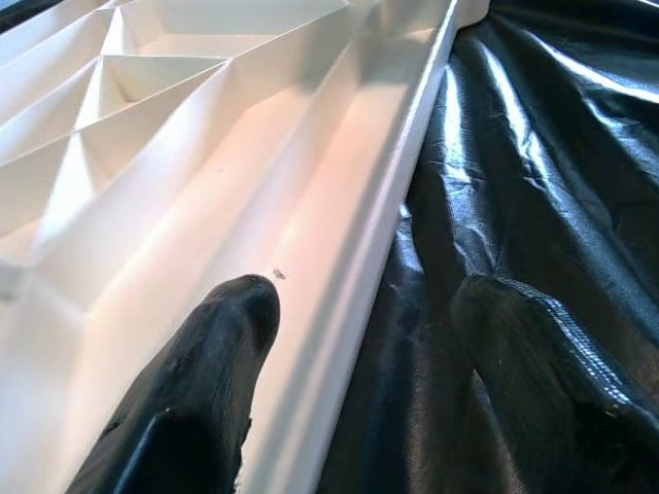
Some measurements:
I'm trying to tell which is farther from the camera, pixel x=580, y=124 or pixel x=545, y=401.
pixel x=580, y=124
I'm trying to tell which is farther from the camera, pixel x=232, y=125 or pixel x=422, y=28.
pixel x=422, y=28
I'm trying to tell which is farther from the camera, pixel x=391, y=63 or pixel x=326, y=205.
pixel x=391, y=63
Pixel x=428, y=368 is how far from the camera? (Unit: m)
0.139 m
Work out how far pixel x=326, y=205 is from pixel x=428, y=368. (Unit: m)
0.078 m
Quick check: how far is pixel x=422, y=28 from pixel x=391, y=63? (Unit: m)
0.043 m
